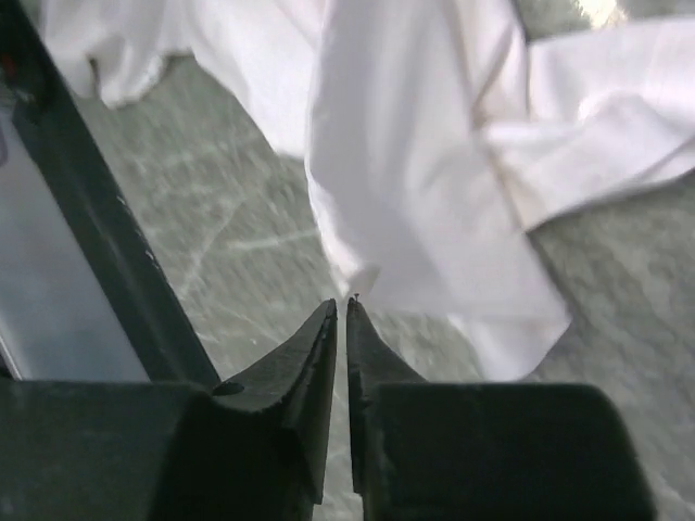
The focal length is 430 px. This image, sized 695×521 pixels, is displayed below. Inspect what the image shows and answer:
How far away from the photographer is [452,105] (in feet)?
0.689

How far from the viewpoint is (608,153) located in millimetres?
180

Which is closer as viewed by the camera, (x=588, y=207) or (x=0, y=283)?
(x=588, y=207)

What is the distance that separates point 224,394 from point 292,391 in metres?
0.011

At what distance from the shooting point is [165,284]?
417 millimetres

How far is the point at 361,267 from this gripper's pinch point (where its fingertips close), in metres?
0.050

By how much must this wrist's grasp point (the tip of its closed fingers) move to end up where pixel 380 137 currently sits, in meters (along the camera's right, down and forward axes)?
(0.017, -0.076, 0.054)

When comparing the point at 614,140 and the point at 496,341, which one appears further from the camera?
the point at 496,341

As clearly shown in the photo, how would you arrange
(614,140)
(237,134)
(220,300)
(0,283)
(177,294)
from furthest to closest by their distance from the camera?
(0,283), (177,294), (220,300), (237,134), (614,140)

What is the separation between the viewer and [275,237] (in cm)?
32.2

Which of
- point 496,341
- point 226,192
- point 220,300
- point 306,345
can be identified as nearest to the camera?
point 306,345

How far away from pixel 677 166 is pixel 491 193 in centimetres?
7.6

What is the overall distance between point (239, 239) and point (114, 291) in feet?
0.739

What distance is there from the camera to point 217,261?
366mm

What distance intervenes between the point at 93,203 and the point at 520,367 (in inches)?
17.65

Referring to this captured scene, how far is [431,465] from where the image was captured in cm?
3.0

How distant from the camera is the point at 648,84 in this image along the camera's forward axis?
178 millimetres

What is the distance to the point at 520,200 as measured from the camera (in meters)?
0.212

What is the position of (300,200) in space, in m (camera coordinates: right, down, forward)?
(-0.039, -0.041, 0.300)

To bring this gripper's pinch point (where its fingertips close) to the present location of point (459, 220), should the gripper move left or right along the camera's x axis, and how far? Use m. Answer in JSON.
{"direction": "right", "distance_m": 0.057}

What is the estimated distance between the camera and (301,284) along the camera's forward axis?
319 mm

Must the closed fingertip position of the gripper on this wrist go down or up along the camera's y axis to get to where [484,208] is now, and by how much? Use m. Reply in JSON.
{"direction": "up", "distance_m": 0.043}

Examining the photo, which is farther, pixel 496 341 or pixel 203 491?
pixel 496 341

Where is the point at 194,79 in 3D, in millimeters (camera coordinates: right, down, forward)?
(-125, -139, 329)

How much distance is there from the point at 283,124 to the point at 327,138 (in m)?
0.113

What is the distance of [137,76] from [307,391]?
385 mm

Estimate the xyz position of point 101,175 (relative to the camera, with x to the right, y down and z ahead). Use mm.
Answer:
(-261, -85, 434)
